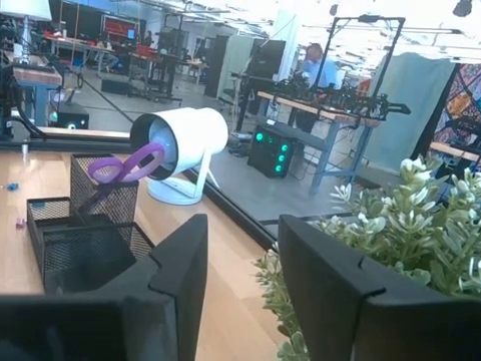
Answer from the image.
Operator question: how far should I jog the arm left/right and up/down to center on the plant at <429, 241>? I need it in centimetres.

9.5 cm to the right and 2.5 cm down

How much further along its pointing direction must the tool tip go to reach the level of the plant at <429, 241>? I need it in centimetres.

3.7 cm

